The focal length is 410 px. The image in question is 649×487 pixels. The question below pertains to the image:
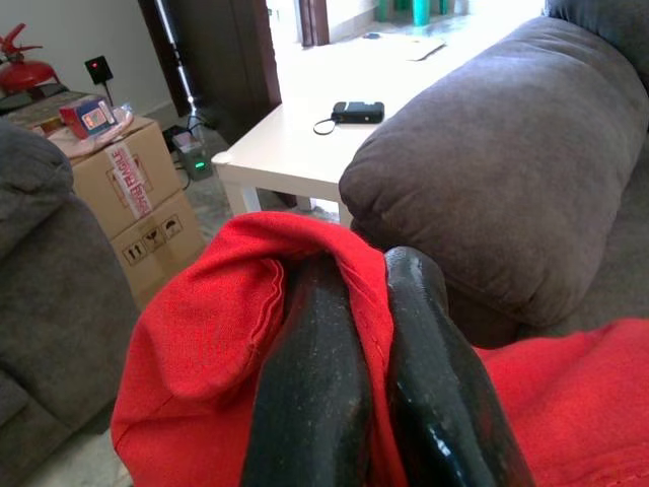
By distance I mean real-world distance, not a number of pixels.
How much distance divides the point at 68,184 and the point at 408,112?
482mm

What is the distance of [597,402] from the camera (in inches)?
3.63

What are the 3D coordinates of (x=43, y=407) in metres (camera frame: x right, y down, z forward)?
(-0.468, 0.269, 0.671)

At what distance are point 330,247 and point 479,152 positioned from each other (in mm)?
362

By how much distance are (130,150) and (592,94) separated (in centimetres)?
86.0

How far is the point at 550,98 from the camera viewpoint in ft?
1.57

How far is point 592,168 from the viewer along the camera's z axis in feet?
1.46

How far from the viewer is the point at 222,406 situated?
0.09 meters

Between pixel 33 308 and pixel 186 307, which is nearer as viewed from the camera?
pixel 186 307

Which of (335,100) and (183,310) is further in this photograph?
(335,100)

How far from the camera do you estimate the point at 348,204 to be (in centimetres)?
44.3

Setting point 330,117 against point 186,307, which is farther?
point 330,117

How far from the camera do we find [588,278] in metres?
0.40

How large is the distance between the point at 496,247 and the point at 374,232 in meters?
0.12

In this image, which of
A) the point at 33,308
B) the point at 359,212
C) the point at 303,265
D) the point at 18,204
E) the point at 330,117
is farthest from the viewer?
the point at 330,117

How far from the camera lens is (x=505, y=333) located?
424mm

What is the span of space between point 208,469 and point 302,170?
758 mm

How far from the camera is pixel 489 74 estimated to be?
52.3cm

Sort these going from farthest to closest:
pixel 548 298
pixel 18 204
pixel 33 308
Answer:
pixel 33 308 → pixel 18 204 → pixel 548 298

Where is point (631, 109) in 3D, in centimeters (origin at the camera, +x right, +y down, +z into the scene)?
(44.6, -19.7, 59.7)

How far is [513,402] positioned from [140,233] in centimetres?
98.8

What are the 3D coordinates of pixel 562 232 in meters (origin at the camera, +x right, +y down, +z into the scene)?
(0.217, -0.010, 0.377)

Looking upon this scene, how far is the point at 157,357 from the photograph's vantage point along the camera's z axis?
3.61 inches
